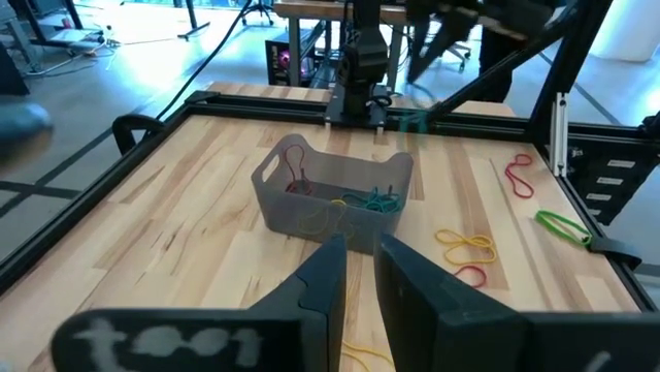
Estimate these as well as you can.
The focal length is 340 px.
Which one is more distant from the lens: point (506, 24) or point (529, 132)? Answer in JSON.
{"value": "point (529, 132)"}
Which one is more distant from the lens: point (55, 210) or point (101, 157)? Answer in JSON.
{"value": "point (101, 157)"}
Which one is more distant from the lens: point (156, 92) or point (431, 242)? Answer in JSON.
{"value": "point (156, 92)"}
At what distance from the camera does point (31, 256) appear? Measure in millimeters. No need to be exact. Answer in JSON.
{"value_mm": 409}
